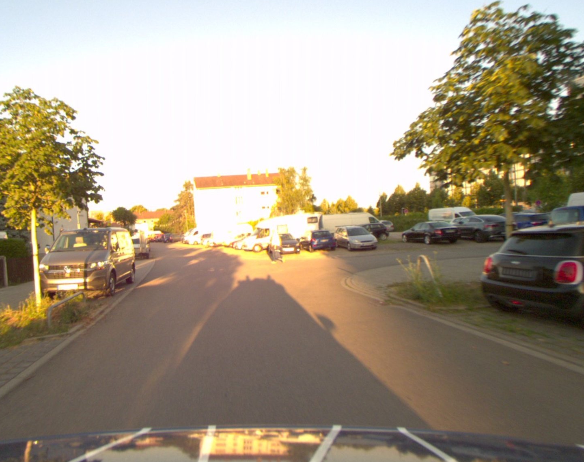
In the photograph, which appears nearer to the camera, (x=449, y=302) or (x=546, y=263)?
(x=546, y=263)

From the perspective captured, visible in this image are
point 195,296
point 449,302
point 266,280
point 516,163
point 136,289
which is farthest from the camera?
point 266,280

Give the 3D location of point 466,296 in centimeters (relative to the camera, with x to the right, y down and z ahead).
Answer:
(336, 134, 840)

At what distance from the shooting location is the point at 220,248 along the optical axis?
38884 millimetres

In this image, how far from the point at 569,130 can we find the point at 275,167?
5832 centimetres

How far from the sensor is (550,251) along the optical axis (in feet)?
20.0

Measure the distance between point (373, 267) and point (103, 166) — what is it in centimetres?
1211

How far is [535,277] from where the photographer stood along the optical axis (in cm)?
609

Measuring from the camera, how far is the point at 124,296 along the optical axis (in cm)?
990

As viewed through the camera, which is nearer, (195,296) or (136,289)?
(195,296)

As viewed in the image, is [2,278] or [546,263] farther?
[2,278]

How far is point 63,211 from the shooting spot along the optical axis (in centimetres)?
579

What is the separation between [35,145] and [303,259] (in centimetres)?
1754

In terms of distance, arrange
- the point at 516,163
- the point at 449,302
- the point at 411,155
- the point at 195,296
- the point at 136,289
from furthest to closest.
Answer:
the point at 136,289 > the point at 195,296 > the point at 411,155 > the point at 449,302 > the point at 516,163

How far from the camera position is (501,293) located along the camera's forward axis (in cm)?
641

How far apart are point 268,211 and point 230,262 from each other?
138 feet

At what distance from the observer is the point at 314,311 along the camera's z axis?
7.94 meters

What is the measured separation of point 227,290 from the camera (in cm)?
1100

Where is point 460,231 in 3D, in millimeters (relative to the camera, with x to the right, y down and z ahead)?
(9753, 52, 25354)

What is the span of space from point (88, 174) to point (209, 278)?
7356 mm

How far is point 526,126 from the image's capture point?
7.66 meters

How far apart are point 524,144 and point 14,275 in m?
16.0

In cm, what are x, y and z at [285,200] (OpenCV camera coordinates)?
(-184, -494, 6092)
